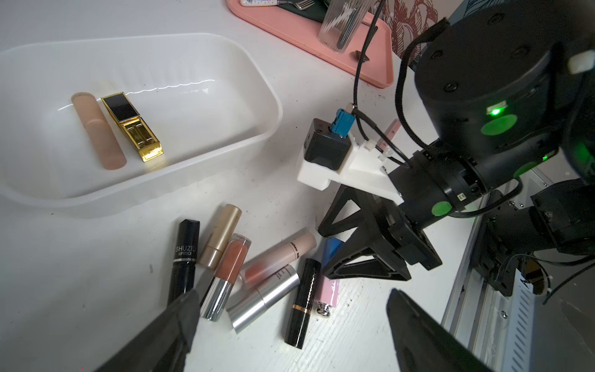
Operator: Gripper needs to face the tan tube @ (104, 141). What's the shift across and up/down, in centimetres?
Robot: 19.7 centimetres left and 2.5 centimetres up in the end effector's frame.
Operator: What forward distance along the tool axis separates the fingertips from the tan tube @ (104, 141), in centimetres?
Robot: Estimated 14.9 centimetres.
